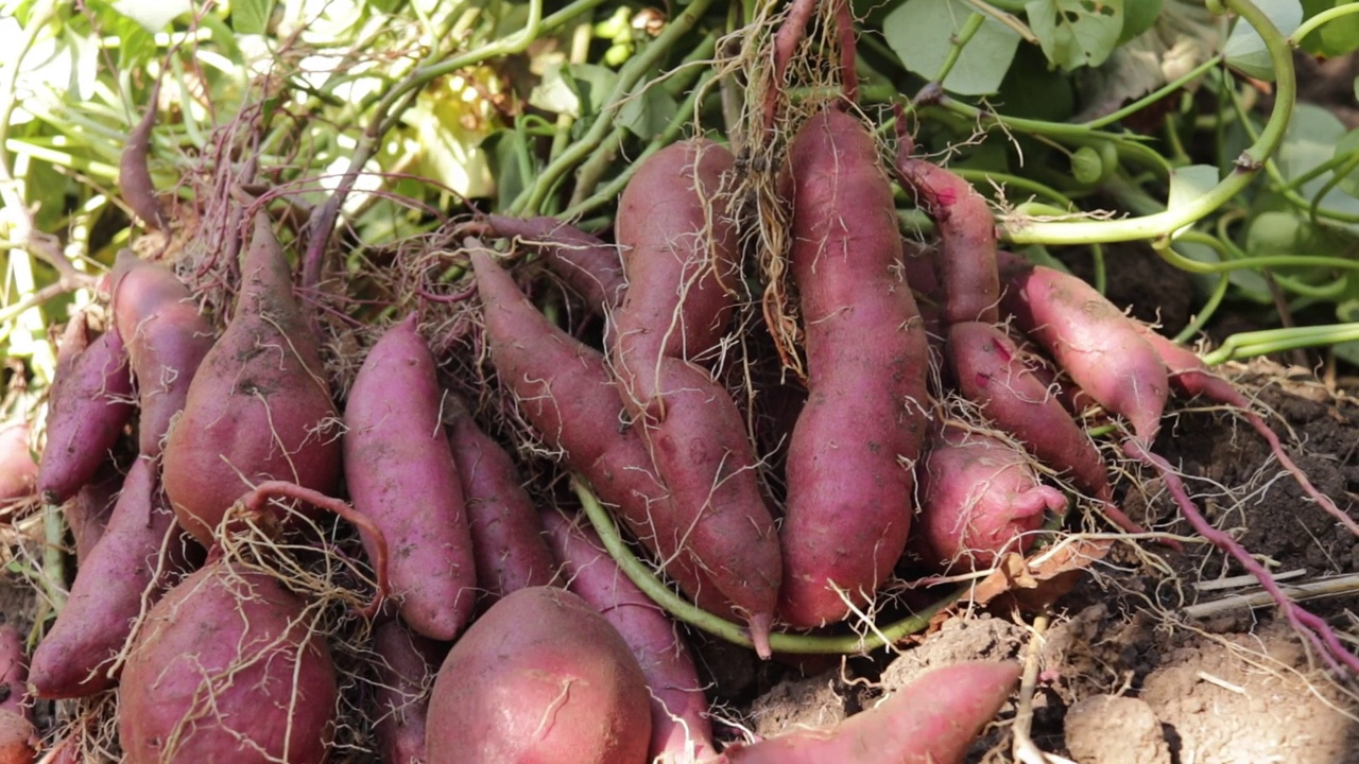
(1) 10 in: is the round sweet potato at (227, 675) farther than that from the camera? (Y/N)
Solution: Y
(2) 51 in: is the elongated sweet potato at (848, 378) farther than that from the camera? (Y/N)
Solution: N
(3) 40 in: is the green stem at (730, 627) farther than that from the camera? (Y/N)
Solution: N
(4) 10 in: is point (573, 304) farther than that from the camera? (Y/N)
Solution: Y
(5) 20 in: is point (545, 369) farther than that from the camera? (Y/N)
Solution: Y
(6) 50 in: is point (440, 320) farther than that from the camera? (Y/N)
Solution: N
